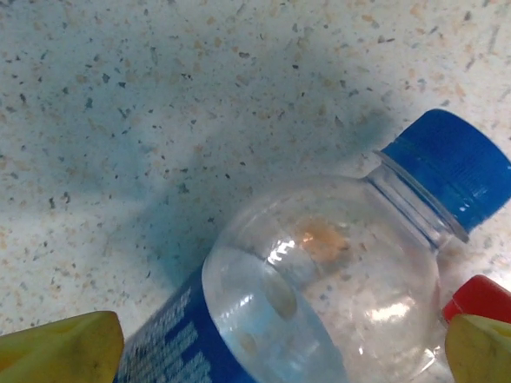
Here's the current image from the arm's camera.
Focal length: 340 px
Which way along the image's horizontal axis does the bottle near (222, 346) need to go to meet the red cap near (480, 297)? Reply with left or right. Right
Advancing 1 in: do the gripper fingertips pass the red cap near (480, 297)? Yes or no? Yes
